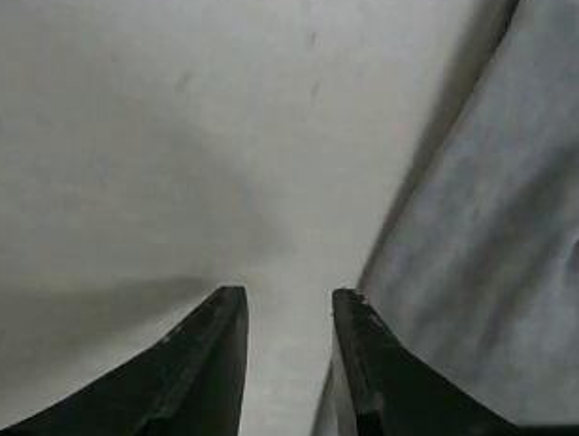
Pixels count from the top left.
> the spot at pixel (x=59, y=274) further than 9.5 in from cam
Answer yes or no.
No.
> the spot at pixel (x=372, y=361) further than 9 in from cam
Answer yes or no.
No.
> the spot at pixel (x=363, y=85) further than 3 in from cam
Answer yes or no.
Yes.
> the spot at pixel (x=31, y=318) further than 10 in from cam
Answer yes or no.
No.
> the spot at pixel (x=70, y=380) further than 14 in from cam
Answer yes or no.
No.
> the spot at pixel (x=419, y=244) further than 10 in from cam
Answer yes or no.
No.
